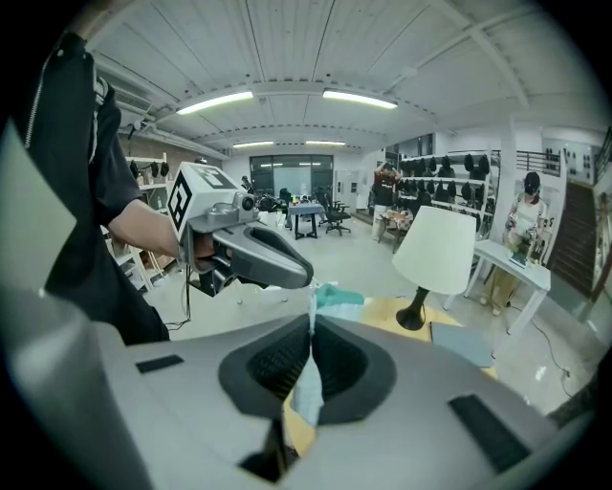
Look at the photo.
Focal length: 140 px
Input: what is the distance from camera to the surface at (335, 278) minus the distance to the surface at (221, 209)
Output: That's about 1.7m.
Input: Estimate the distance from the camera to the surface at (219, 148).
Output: That's 4.1m.
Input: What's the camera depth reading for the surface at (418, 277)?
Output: Looks like 0.3m.
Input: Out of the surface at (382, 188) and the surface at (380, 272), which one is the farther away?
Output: The surface at (382, 188) is further away.
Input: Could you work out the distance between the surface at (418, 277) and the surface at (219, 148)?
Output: Approximately 6.2m.
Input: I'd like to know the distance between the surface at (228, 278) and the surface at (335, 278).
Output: Just about 1.8m.
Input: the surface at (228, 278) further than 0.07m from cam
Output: Yes
